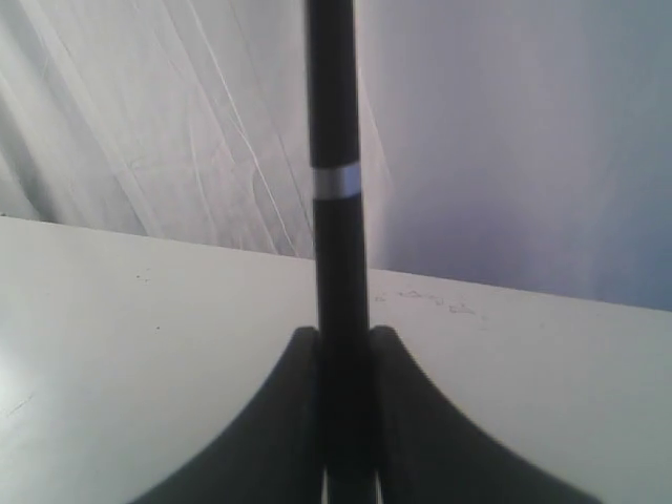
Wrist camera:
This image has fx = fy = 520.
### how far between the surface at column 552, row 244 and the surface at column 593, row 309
Approximately 10.2 centimeters.

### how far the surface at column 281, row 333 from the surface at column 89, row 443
Around 17.3 centimeters, point to point.

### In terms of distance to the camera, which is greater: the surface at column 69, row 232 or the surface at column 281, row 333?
It would be the surface at column 69, row 232.

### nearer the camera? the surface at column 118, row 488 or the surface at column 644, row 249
The surface at column 118, row 488 is nearer the lens.

